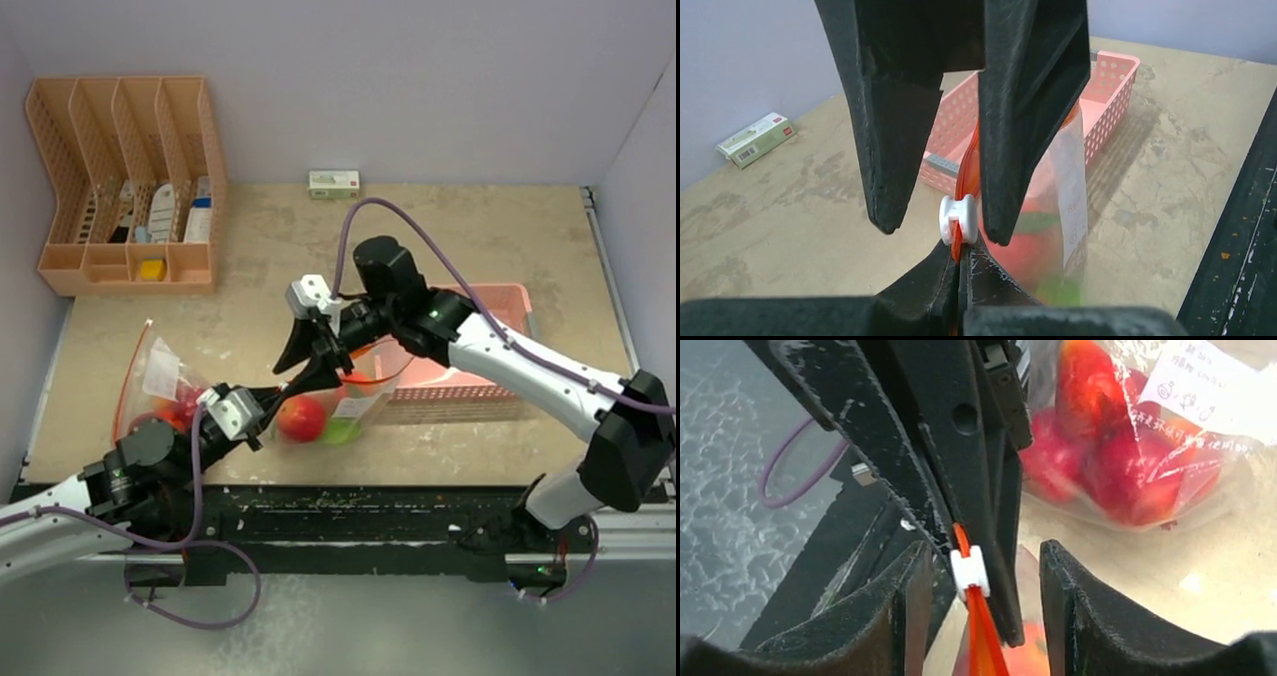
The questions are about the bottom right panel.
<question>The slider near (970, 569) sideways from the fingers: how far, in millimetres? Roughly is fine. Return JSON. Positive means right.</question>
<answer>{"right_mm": -4}</answer>
